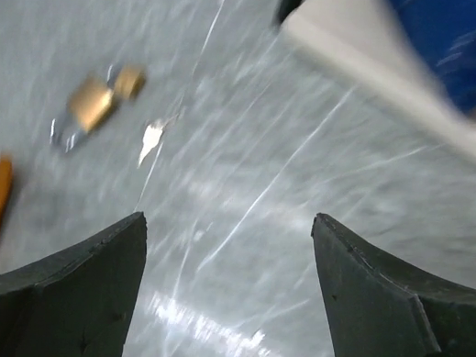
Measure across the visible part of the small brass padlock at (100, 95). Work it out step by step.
Real size ≈ 15.0 cm
Edges: (50, 136), (137, 67)
Apparent size = √((137 − 50)² + (136 − 67)²) = 111 px
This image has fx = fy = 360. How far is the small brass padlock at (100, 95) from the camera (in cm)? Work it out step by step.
Distance from the camera = focal length × real size / apparent size = 360 × 15.0 / 111 = 48.6 cm
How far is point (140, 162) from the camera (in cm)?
40.7
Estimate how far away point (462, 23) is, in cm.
24.1
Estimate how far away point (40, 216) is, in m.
0.440
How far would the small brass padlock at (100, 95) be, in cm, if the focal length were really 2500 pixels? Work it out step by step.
Distance from the camera = focal length × real size / apparent size = 2500 × 15.0 / 111 = 337.8 cm
